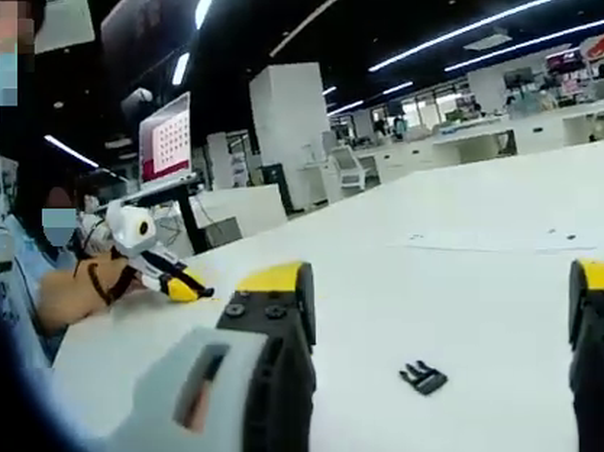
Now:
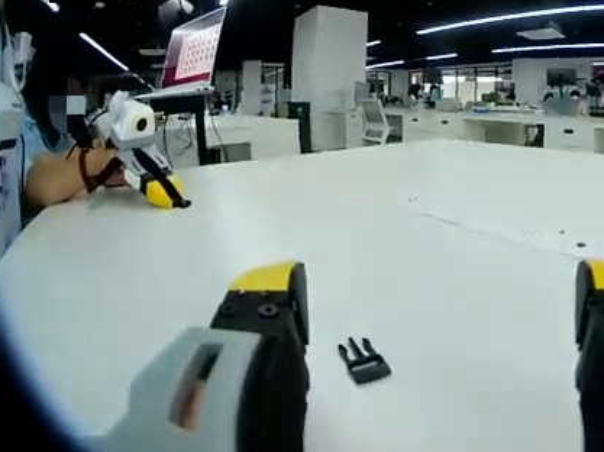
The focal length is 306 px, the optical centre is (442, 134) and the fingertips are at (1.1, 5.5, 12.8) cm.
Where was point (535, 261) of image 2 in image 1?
[531, 264]
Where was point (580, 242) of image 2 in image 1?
[570, 235]
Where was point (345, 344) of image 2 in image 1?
[405, 369]
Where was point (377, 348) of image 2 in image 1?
[431, 365]
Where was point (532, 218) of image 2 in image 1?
[520, 224]
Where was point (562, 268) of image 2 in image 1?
[557, 266]
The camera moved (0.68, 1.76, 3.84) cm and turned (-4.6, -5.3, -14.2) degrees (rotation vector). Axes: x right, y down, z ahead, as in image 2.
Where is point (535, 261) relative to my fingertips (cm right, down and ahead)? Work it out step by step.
Same point in image 1: (531, 264)
Lens distortion: too large to triangulate
Estimated depth ≈ 23.5 cm
Right of the camera ≈ 7.8 cm
Down from the camera ≈ 10.8 cm
From the fingertips = (right, down, depth) - fingertips = (7.8, 10.8, 23.5) - (1.1, 5.5, 12.8) = (6.7, 5.3, 10.7) cm
Between the fingers? no
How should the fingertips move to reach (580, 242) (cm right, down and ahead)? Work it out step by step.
Same point in image 1: (570, 235)
Lens distortion: too large to triangulate
Estimated depth ≈ 26.1 cm
Right of the camera ≈ 13.3 cm
Down from the camera ≈ 10.5 cm
From the fingertips = (right, down, depth) - fingertips = (13.3, 10.5, 26.1) - (1.1, 5.5, 12.8) = (12.2, 5.0, 13.3) cm
Between the fingers? no
